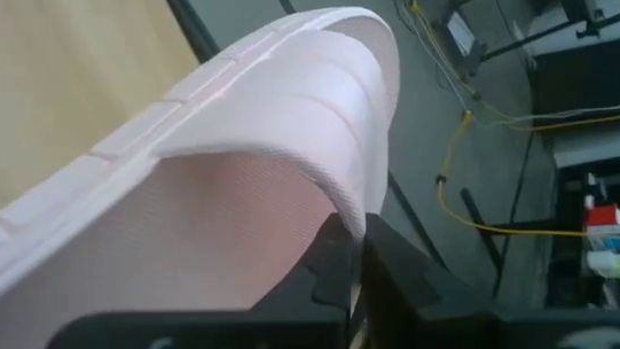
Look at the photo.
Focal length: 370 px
How far are the spot at <425, 296> and the spot at <605, 121> from each other?
A) 475 cm
B) 288 cm
C) 783 cm
Answer:
A) 475 cm
How far are the spot at <444, 18> and the spot at <426, 91> from each other?
A) 50 cm
B) 101 cm
C) 71 cm
Answer:
C) 71 cm
How far are the spot at <289, 47> and the spot at <401, 223> from each other?
A) 102 cm
B) 202 cm
C) 26 cm
D) 52 cm
Answer:
B) 202 cm
Does the spot at <540, 208> fall at a range of less than 690 cm from the camera?
A) No
B) Yes
Answer:
B) Yes
Looking at this photo, what's the depth of the spot at <444, 18>?
A) 277 cm
B) 83 cm
C) 152 cm
Answer:
A) 277 cm
